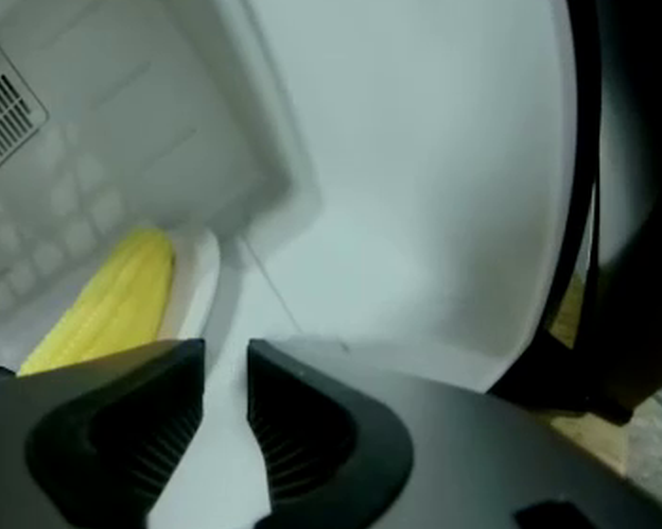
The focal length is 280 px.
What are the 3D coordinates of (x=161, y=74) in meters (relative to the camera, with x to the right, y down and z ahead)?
(-0.109, -0.130, 0.142)

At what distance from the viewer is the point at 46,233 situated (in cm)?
15.1

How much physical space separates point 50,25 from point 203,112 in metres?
0.131

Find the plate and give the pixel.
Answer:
(191, 284)

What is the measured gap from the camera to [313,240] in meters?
0.159

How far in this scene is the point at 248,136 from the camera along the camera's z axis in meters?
0.192

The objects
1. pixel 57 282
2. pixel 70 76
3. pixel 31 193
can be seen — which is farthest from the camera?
pixel 57 282

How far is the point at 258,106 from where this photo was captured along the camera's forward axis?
146mm

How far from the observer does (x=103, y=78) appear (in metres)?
0.122

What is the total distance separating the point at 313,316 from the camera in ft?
0.428

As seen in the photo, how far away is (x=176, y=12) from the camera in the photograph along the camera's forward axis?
119mm

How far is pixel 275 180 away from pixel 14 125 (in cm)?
20.5

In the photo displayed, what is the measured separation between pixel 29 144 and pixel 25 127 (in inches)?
0.53

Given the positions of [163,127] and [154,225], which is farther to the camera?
[154,225]

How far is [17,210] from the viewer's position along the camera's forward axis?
130 mm

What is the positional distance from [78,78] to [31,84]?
0.123 ft

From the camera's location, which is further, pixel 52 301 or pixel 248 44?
pixel 52 301

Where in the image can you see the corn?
(108, 297)

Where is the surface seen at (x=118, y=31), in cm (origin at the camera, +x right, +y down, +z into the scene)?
(-13.0, -15.4, 11.1)
